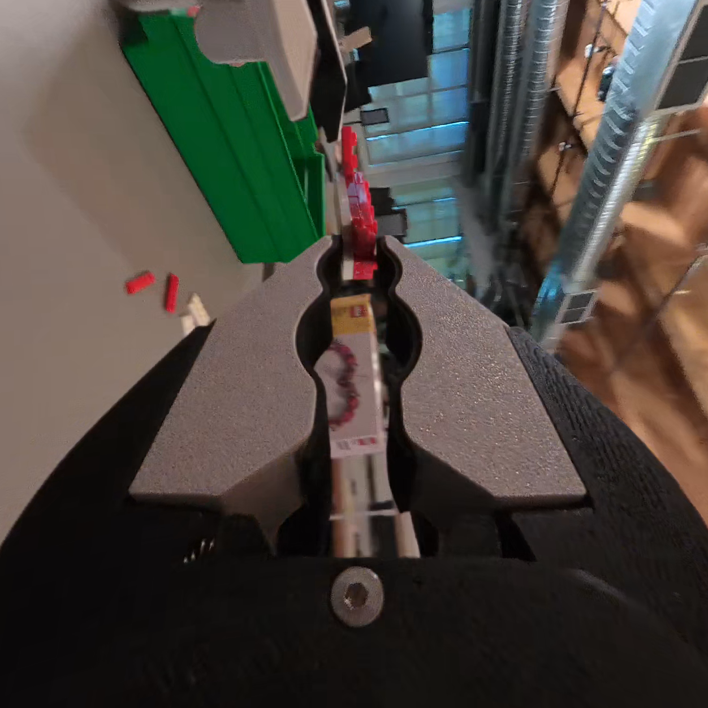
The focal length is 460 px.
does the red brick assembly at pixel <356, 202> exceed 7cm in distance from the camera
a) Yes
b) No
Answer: a
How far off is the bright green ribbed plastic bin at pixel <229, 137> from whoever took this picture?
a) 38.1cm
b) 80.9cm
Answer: a
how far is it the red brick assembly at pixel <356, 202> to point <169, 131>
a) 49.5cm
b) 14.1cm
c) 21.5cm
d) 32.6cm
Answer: d
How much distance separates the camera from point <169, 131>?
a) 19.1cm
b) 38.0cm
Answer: b
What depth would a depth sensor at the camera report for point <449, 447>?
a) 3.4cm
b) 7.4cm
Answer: b
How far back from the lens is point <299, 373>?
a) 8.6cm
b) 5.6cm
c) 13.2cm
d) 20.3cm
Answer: a
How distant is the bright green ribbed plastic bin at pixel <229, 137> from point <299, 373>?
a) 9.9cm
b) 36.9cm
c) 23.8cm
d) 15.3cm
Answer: b
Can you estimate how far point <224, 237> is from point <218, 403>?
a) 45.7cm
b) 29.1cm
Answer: a
